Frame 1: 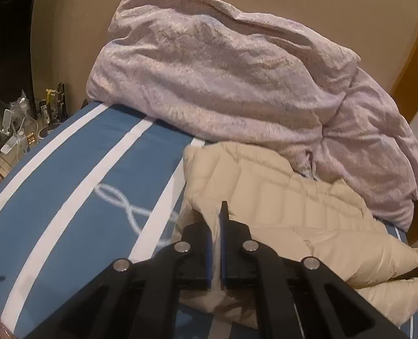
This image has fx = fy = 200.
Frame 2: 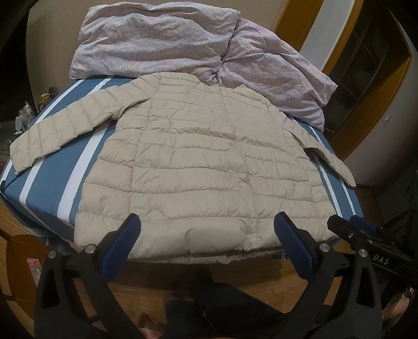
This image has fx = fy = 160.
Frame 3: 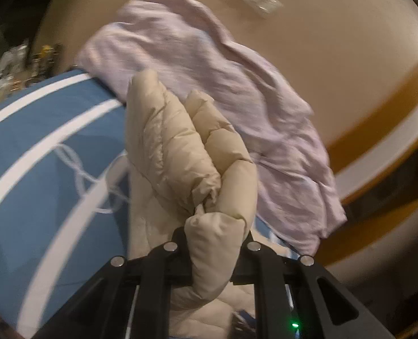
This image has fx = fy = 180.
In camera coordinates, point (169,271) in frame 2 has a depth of 30.7 inches.
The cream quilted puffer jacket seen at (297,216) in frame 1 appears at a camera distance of 12.2 inches.
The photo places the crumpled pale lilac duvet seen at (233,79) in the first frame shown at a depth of 15.4 inches.
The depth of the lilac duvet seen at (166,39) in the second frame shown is 16.3 inches.
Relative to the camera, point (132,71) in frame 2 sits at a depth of 17.7 inches.
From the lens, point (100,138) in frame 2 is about 11.1 inches away.
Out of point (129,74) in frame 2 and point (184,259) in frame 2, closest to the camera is point (184,259) in frame 2.
